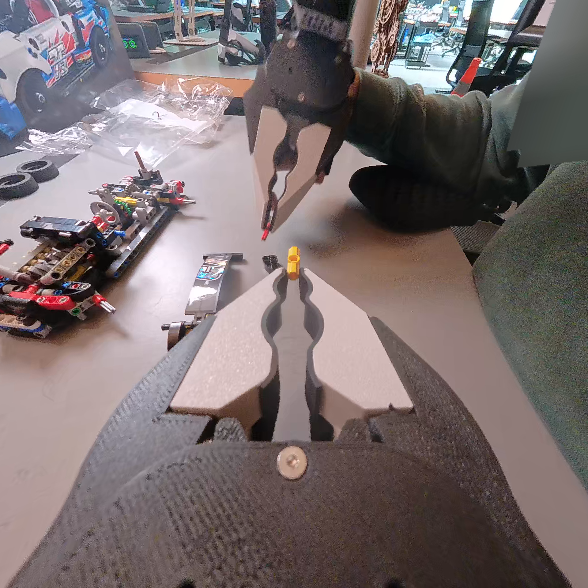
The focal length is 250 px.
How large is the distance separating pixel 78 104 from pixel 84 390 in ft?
1.820

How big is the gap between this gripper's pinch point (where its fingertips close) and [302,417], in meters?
0.098

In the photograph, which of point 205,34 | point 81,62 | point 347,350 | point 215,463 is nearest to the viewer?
point 215,463

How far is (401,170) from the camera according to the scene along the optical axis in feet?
1.107

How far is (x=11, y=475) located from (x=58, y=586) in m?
0.172

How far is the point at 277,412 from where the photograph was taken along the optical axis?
0.166m

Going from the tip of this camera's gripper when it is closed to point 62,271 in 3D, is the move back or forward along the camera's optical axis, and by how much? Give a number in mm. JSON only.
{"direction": "forward", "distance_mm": 45}

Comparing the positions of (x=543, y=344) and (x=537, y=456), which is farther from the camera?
(x=543, y=344)

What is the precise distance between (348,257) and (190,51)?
940 mm

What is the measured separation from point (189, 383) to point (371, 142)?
0.338m

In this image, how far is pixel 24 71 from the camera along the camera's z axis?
0.380m

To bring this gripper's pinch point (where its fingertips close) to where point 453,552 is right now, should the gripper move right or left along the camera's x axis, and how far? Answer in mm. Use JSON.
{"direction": "right", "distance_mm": 26}

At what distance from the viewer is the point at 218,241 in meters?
0.280

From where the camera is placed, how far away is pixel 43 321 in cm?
18.6

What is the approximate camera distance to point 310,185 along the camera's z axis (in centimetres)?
22.2

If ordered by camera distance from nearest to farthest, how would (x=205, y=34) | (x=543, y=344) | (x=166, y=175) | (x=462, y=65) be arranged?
1. (x=543, y=344)
2. (x=166, y=175)
3. (x=205, y=34)
4. (x=462, y=65)

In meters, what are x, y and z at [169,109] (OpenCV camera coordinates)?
(-0.235, -0.350, 0.468)

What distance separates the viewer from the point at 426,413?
63 mm

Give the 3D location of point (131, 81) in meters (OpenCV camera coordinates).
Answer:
(-0.321, -0.419, 0.486)

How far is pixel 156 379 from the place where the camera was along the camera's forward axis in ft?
0.233

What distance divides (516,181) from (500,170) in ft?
0.071

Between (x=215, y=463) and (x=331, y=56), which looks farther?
(x=331, y=56)

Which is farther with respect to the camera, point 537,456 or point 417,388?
point 537,456

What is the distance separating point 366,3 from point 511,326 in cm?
69.0

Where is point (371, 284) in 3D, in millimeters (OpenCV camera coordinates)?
(77, -10, 246)

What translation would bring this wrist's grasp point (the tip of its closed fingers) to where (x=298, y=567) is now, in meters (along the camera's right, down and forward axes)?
(0.001, 0.057, -0.115)

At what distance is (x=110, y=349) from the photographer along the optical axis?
191 mm
